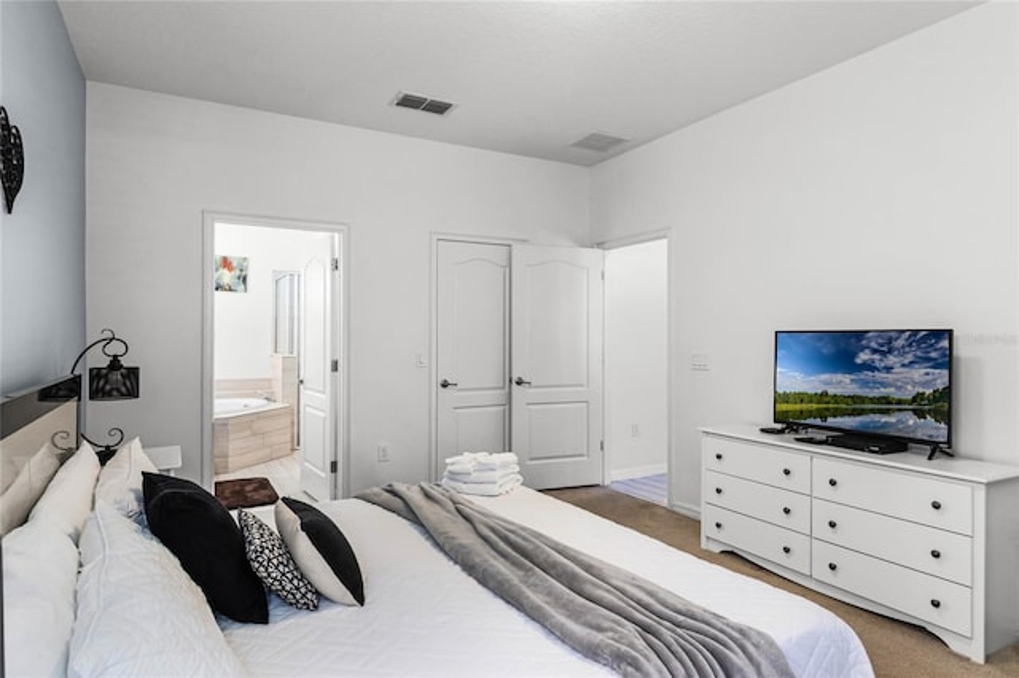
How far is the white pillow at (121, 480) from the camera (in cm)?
200.3
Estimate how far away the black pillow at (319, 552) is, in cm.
176.8
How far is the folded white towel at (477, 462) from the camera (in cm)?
297.9
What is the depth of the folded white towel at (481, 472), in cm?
292.0
